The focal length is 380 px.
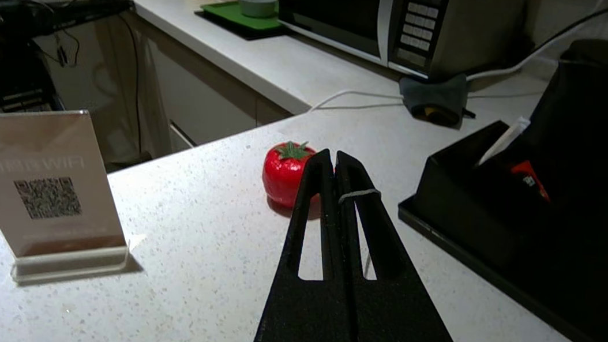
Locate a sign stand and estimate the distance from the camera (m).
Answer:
(34, 185), 0.313 m

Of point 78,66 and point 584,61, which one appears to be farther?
point 78,66

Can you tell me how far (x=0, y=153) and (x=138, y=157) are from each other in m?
1.615

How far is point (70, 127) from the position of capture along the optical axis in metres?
0.293

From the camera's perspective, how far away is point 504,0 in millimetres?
759

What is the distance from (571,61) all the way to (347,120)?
0.313 m

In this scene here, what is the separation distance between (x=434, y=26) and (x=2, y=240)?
706 millimetres

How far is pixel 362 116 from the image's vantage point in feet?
2.139

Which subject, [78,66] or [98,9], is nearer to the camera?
[98,9]

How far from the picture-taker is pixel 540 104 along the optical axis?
485mm

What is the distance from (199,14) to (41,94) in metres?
0.514

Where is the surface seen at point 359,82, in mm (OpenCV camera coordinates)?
(113, -180, 773)

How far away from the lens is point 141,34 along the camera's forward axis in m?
1.284

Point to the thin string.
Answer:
[358, 193]

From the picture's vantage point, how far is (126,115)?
65.47 inches

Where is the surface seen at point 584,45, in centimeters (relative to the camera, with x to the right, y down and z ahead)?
(33.2, -14.8, 44.6)

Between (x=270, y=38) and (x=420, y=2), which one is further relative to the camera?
(x=270, y=38)

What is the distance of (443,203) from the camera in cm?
39.8

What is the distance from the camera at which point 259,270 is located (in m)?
0.375
